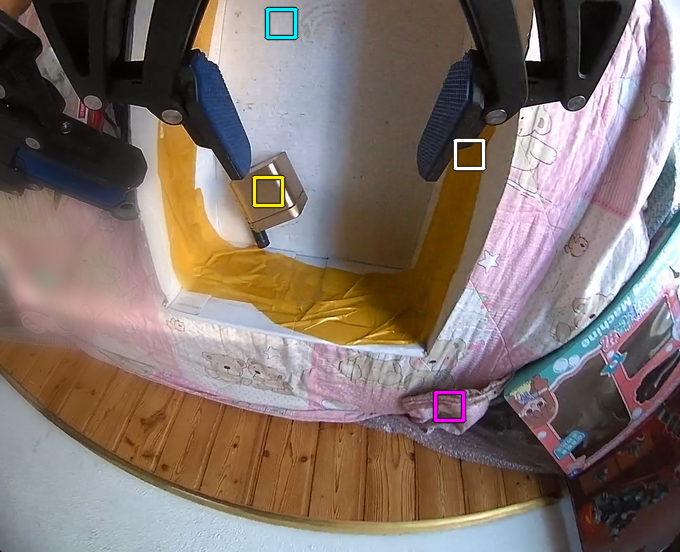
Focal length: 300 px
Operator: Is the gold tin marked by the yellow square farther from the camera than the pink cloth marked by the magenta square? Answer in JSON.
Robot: {"estimate": false}
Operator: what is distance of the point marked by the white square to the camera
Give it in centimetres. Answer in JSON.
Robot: {"estimate_cm": 18.9}
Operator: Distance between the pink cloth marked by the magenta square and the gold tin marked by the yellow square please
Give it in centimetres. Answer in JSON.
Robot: {"estimate_cm": 39.6}
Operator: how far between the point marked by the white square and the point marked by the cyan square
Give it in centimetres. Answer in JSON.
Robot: {"estimate_cm": 19.4}
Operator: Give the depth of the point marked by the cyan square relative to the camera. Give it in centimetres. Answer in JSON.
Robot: {"estimate_cm": 18.2}
